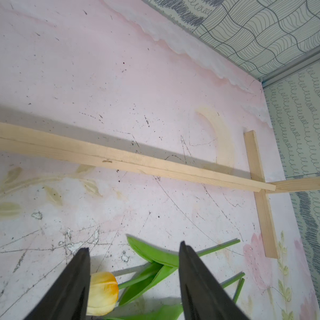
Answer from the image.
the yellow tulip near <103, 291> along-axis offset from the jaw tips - 3.5 centimeters
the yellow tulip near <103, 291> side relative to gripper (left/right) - left
